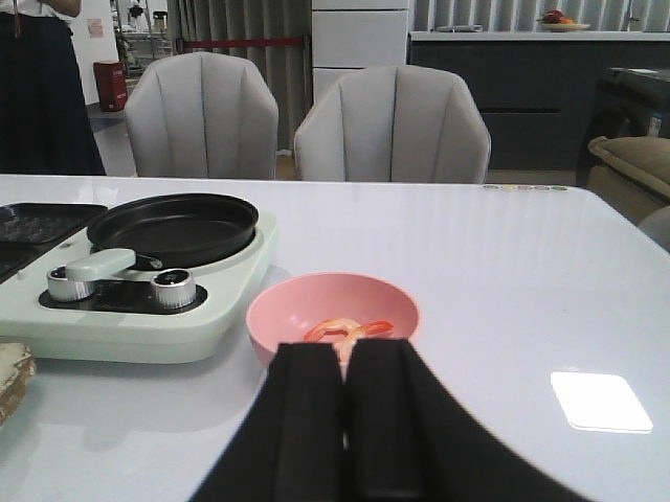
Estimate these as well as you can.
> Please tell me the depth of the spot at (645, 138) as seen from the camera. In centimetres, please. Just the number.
150.1
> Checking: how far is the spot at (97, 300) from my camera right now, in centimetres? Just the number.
40.6
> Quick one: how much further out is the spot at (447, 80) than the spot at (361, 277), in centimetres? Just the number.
84.9
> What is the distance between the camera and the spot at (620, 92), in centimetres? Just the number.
191.5
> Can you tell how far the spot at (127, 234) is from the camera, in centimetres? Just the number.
53.8
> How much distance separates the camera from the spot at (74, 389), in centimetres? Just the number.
40.0
